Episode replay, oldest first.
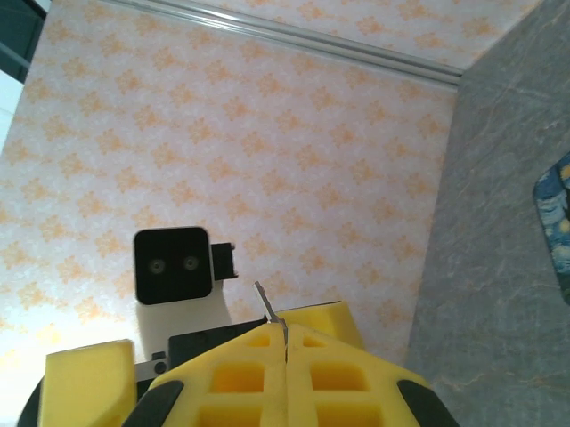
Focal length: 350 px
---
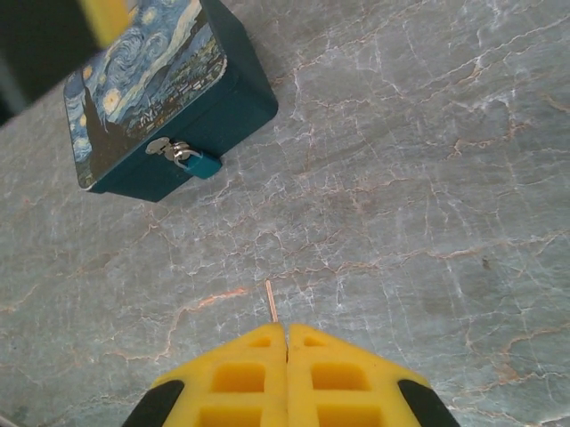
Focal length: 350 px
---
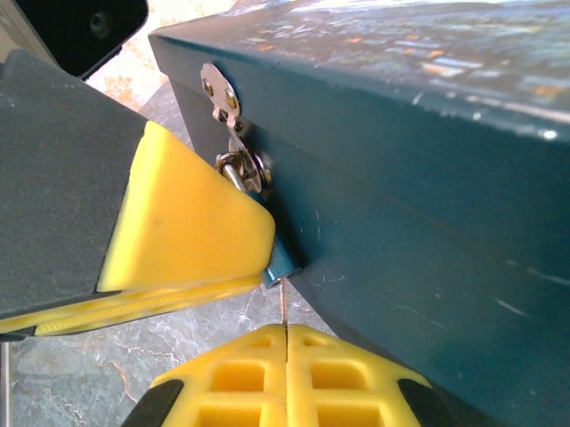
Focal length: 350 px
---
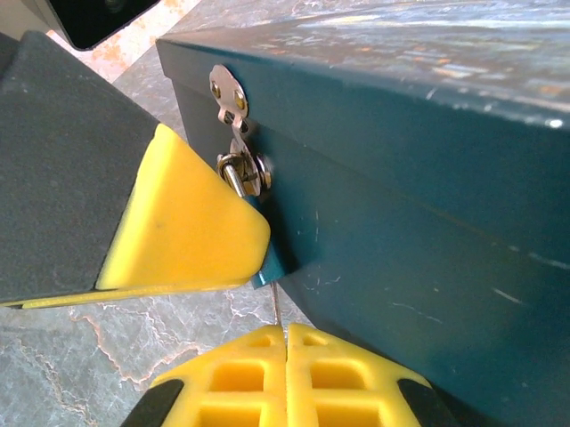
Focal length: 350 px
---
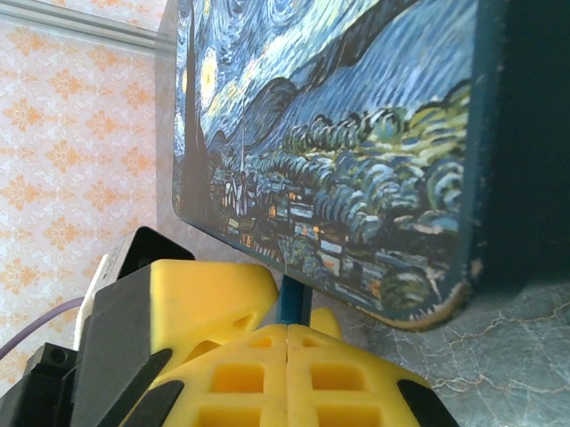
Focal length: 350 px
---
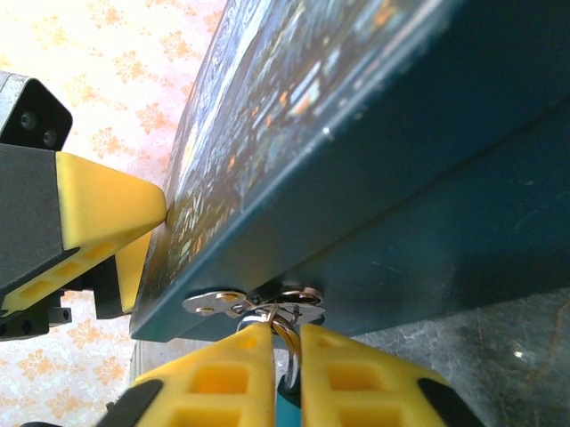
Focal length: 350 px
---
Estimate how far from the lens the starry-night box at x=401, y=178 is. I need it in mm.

about 44 millimetres

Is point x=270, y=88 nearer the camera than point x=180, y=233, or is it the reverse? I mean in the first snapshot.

point x=180, y=233

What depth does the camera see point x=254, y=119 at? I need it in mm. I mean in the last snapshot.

about 65 millimetres

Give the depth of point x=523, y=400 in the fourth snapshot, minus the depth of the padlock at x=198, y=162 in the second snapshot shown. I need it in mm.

-250 millimetres

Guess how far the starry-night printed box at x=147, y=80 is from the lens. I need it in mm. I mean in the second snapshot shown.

about 273 millimetres

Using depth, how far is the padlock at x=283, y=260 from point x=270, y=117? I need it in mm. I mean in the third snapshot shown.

about 37 millimetres

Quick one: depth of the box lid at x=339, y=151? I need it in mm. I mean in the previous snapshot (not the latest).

about 66 millimetres

